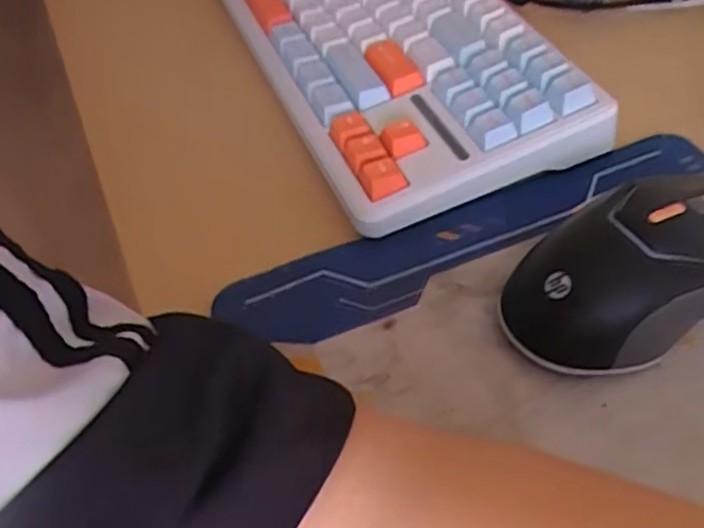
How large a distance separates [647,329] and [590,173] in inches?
4.42

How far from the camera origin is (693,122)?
0.501 m

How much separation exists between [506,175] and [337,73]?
116 millimetres

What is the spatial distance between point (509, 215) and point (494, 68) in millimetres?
81

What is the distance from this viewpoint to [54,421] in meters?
0.153

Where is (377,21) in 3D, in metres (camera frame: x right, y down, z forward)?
(0.016, -0.148, 0.424)

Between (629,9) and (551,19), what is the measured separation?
0.162 feet

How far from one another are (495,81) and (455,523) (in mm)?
237

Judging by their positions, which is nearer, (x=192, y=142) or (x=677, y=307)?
(x=677, y=307)

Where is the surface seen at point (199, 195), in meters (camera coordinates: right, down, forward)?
(-0.120, -0.054, 0.556)

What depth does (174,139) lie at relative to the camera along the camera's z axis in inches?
21.26

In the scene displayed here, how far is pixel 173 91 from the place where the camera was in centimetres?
51.5

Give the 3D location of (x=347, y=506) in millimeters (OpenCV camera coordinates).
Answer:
(-1, 57, 164)

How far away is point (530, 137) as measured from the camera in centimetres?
31.6

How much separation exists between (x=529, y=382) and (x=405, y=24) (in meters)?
0.233

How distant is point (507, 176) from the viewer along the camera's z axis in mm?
327

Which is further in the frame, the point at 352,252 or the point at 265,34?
the point at 265,34

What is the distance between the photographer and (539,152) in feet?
1.049

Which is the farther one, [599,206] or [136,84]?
[136,84]

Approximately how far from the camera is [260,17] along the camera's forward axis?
17.18 inches

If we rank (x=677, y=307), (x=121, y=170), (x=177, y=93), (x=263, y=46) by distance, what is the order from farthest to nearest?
(x=121, y=170) > (x=177, y=93) > (x=263, y=46) > (x=677, y=307)

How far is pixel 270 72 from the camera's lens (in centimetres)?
41.6

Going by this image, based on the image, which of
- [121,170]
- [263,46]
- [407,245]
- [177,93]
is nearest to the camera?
[407,245]
